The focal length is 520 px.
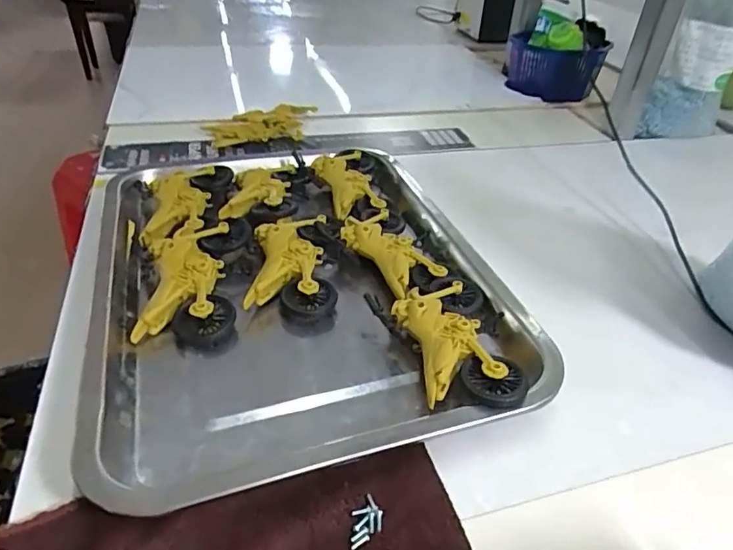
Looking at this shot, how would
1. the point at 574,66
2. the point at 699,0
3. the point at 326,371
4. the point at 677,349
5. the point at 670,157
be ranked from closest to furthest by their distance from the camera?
the point at 326,371
the point at 677,349
the point at 699,0
the point at 670,157
the point at 574,66

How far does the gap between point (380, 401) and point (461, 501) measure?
7.1cm

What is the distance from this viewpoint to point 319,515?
0.252 m

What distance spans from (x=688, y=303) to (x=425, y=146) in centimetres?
32.1

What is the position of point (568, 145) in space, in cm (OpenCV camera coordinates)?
(24.3, -15.5, 61.3)

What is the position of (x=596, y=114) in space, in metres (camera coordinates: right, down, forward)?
(0.330, -0.230, 0.729)

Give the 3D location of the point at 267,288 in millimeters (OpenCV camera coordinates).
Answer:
(-66, 9, 355)

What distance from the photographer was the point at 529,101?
2.367 ft

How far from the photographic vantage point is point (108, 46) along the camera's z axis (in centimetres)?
241.2

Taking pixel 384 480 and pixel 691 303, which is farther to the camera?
pixel 691 303

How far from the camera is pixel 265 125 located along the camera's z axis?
22.41 inches

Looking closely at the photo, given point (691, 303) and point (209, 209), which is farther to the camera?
point (209, 209)

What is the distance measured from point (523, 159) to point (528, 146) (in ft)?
0.109

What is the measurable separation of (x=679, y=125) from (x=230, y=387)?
63.9cm

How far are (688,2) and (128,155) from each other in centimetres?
62.4

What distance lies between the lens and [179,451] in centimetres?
27.4

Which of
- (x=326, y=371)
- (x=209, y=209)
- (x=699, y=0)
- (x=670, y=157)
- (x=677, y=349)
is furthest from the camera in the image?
(x=670, y=157)

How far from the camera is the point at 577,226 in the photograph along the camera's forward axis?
1.560 feet

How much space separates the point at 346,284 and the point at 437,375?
137mm

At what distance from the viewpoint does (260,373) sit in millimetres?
321

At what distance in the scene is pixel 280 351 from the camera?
0.342 meters

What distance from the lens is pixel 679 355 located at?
351 millimetres
